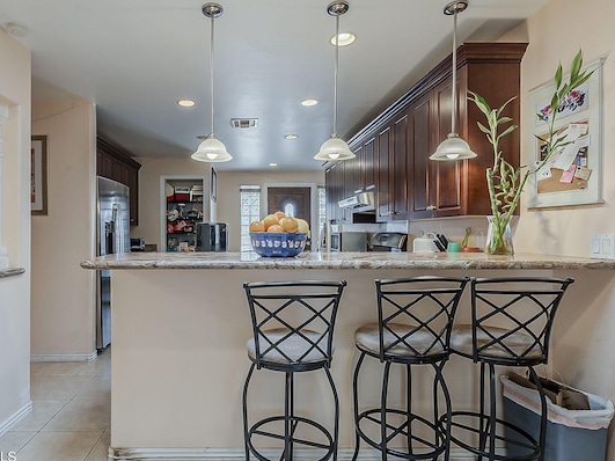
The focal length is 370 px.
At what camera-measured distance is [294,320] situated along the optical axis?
2.00 meters

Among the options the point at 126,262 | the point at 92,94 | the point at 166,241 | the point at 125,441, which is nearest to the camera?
the point at 126,262

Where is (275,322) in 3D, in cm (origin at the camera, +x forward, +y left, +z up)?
(201, 18, -50)

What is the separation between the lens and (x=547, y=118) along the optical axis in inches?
81.9

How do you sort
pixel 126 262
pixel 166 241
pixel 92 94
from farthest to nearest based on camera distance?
pixel 166 241 → pixel 92 94 → pixel 126 262

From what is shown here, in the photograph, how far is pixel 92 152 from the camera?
3.54m

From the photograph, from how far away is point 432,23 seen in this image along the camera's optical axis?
2.25 meters

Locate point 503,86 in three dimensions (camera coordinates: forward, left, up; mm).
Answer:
(2320, -1211, 892)

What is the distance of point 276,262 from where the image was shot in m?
1.70

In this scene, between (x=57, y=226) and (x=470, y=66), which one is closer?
(x=470, y=66)

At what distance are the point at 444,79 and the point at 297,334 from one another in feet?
6.39

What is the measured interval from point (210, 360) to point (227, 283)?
43 cm

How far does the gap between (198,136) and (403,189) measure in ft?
9.15

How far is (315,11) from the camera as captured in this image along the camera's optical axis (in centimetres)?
210

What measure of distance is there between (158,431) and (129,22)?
2.33m

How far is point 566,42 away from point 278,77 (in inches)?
73.9

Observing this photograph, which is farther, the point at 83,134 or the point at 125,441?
the point at 83,134

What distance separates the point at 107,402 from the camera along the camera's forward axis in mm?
2653

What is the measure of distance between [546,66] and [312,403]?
231 cm

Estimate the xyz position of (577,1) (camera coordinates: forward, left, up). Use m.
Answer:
(1.94, -1.39, 1.18)

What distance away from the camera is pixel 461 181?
2.36 m

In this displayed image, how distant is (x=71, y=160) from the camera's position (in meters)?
3.49

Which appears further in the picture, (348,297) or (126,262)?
(348,297)
